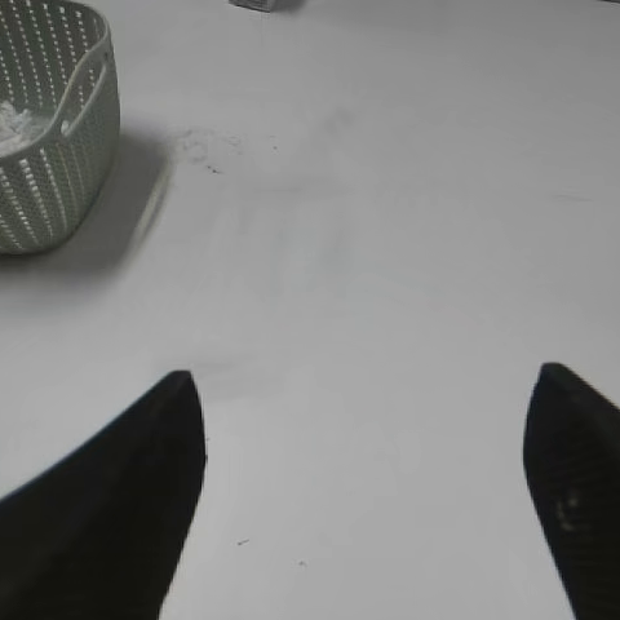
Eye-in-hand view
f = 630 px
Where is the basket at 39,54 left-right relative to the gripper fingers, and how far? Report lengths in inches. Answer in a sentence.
Compared with the fingertips, the basket at 39,54 sits off to the side by 8.2 inches to the left.
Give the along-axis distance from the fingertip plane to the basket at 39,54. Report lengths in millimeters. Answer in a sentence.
The remaining forward travel before the fingers are even with the basket at 39,54 is 349 millimeters.
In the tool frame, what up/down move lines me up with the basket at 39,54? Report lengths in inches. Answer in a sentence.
The gripper's vertical error to the basket at 39,54, expressed in its own frame, is 1.5 inches up.
